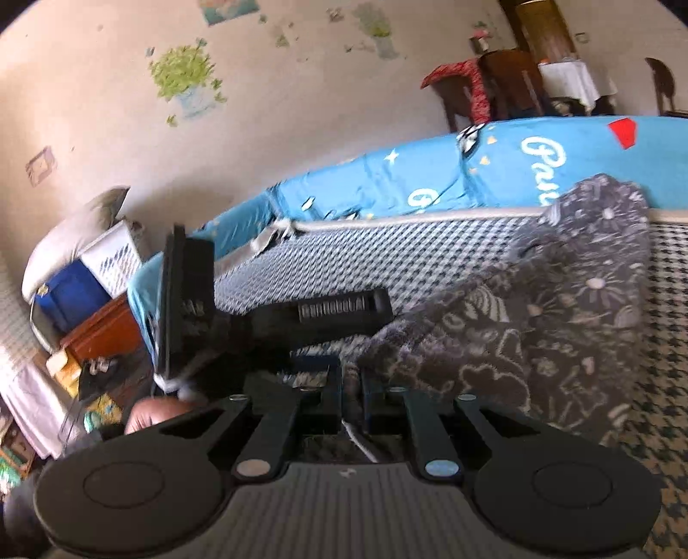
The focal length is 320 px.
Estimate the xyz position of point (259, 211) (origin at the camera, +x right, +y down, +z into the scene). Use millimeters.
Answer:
(-293, -289, 1016)

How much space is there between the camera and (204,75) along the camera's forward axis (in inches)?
45.95

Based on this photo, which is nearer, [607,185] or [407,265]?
[607,185]

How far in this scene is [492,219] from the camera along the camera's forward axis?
55.0cm

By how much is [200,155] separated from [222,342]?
1.451m

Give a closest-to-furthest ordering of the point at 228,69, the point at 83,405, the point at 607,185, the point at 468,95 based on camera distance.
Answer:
1. the point at 607,185
2. the point at 83,405
3. the point at 228,69
4. the point at 468,95

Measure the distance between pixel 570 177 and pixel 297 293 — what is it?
1.881ft

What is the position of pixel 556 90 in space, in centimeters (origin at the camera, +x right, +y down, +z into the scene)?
(121.9, -120.7, 126.7)

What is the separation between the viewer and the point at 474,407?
78 millimetres

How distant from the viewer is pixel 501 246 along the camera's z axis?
1.522ft

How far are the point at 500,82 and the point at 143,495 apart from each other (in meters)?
1.817

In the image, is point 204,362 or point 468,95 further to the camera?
point 468,95

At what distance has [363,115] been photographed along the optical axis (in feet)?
5.248

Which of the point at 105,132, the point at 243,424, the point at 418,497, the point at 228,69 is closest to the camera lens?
the point at 418,497

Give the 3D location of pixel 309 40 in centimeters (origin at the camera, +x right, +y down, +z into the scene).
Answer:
(-20.6, -143.3, 134.7)

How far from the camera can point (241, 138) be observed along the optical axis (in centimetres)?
134.9

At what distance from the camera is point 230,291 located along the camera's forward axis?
30.71 inches

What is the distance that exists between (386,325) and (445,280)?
315 mm

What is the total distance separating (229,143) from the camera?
1331 millimetres

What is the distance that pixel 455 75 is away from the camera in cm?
136.4

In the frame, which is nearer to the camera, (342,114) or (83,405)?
(83,405)

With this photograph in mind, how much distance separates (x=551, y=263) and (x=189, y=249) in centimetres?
33.0

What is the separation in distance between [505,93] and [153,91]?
5.675 ft
